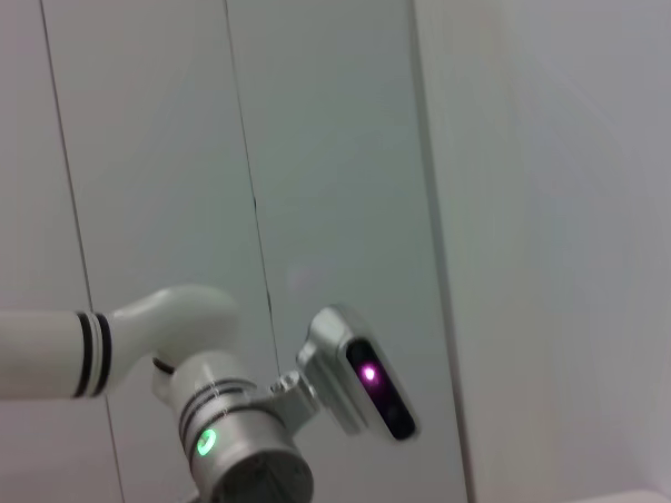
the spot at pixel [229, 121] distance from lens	128.4 cm
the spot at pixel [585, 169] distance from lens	75.1 cm
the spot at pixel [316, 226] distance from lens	129.5 cm
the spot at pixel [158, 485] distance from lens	140.0 cm
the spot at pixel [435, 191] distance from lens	123.1 cm
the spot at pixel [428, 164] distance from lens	124.9 cm
